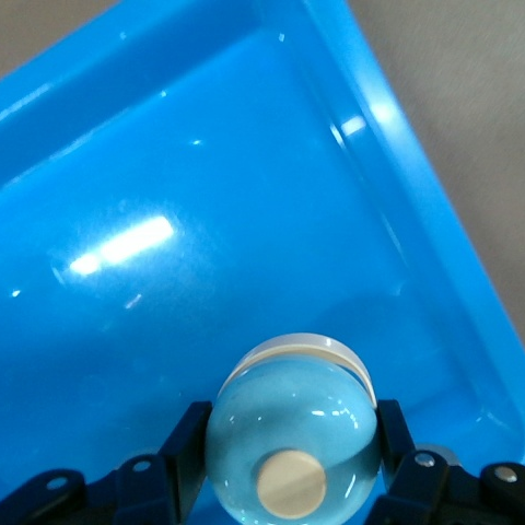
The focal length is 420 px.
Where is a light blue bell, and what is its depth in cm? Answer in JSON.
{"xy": [295, 438], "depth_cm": 11.9}
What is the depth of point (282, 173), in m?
0.20
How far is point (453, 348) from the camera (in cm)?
20.5
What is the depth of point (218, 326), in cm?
20.9
